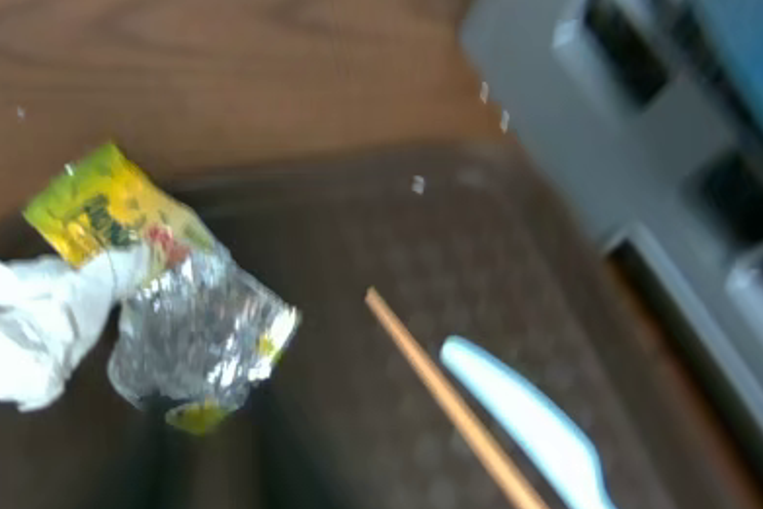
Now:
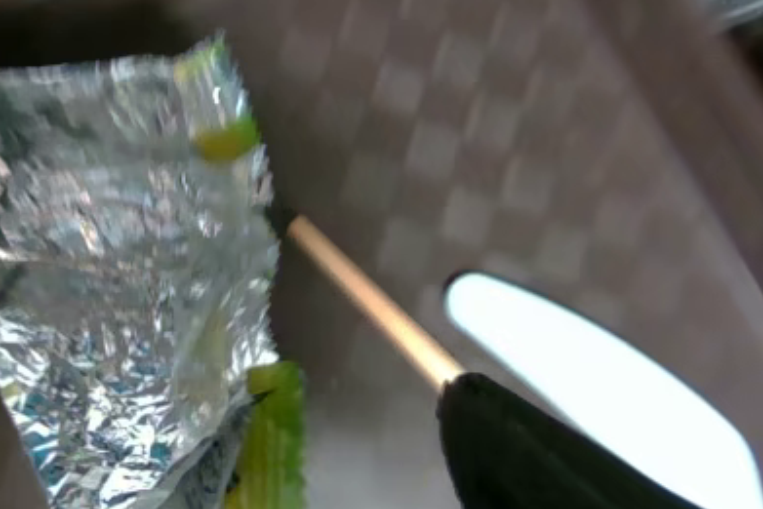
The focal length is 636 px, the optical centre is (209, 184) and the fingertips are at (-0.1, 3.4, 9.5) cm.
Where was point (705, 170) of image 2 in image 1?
[591, 324]
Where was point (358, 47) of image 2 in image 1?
[411, 230]
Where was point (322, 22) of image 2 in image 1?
[395, 215]
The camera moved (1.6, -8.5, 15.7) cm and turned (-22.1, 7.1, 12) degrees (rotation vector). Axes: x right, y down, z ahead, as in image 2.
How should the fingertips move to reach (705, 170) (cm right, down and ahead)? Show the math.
Match in image 1: (591, 324)
Lens distortion: small
With the camera's turn undone = (591, 324) rotated by (22.1, -7.1, -12) degrees = (489, 5)
Disparity in x = 489 - 705 = -216 px
Pixels from centre = 489 - 209 = 280 px
Depth = (focal length * move right - pixels from centre * move ahead) / disparity = (636 * 1.6 - 280 * 15.7) / (-216) = (1017.6 - 4396) / (-216) = -3378.4 / (-216) = 15.6 cm
Right of the camera = (x - centre x) * depth / focal length = (705 - 209) * 15.6 / 636 = 12.2 cm
Down from the camera = (y - centre y) * depth / focal length = (170 - 184) * 15.6 / 636 = -0.3 cm
Offset = (right, down, depth) - fingertips = (12.2, -0.3, 15.6) - (-0.1, 3.4, 9.5) = (12.3, -3.7, 6.1) cm
Between the fingers? no
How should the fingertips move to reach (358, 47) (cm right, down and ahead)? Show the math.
Match in image 1: (411, 230)
Lens distortion: small
With the camera's turn undone = (411, 230) rotated by (22.1, -7.1, -12) degrees = (315, -55)
Disparity in y = -55 - 47 = -102 px
Pixels from centre = -55 - 184 = -239 px
Depth = (focal length * move down - pixels from centre * move ahead) / disparity = (636 * (-8.5) - (-239) * 15.7) / (-102) = (-5406 - (-3752.3)) / (-102) = -1653.7 / (-102) = 16.2 cm
Right of the camera = (x - centre x) * depth / focal length = (358 - 209) * 16.2 / 636 = 3.8 cm
Down from the camera = (y - centre y) * depth / focal length = (47 - 184) * 16.2 / 636 = -3.5 cm
Offset = (right, down, depth) - fingertips = (3.8, -3.5, 16.2) - (-0.1, 3.4, 9.5) = (3.9, -6.9, 6.7) cm
Between the fingers? no
